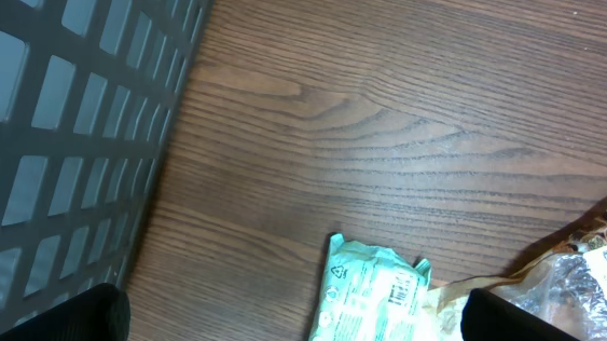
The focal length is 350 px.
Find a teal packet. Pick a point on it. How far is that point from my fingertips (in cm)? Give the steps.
Where the fingertips would meet: at (286, 305), depth: about 9.5 cm
Teal packet: at (373, 289), depth: about 25.7 cm
Ahead = object depth - fingertip depth = 25.7 - 9.5 = 16.2 cm
Right of the fingertips: about 6.2 cm
Down from the fingertips: about 4.6 cm
Total distance = sqrt(ahead^2 + right^2 + down^2) = sqrt(16.2^2 + 6.2^2 + 4.6^2) = 17.9 cm
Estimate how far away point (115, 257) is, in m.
0.252
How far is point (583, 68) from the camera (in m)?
0.266
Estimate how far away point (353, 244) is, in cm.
27.7
